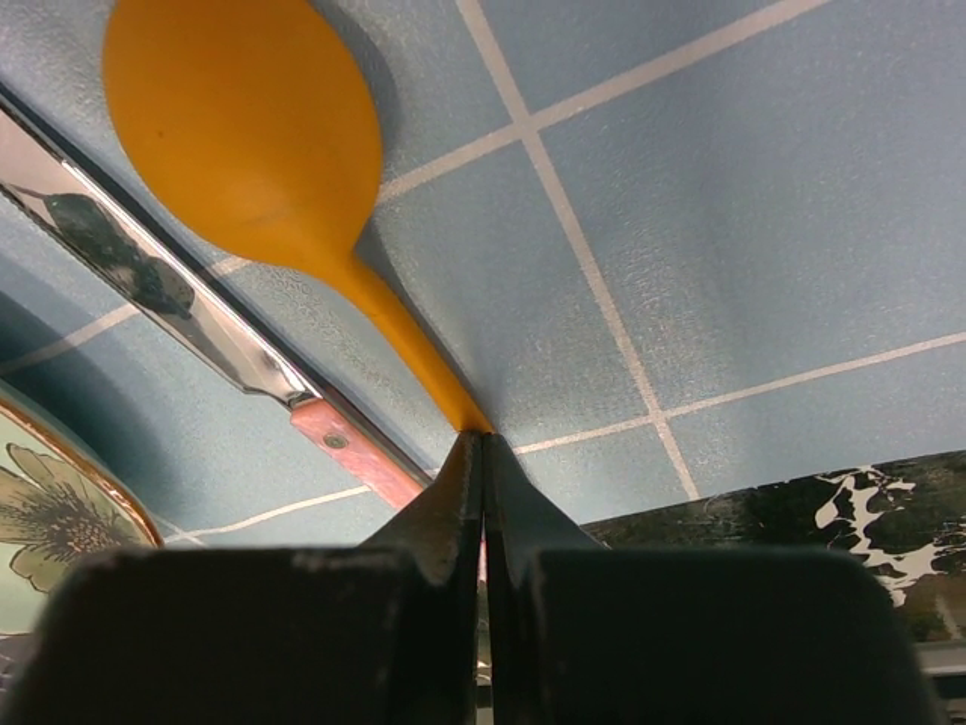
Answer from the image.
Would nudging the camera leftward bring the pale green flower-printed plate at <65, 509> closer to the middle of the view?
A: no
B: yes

B

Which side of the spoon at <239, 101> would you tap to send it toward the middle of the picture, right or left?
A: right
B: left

B

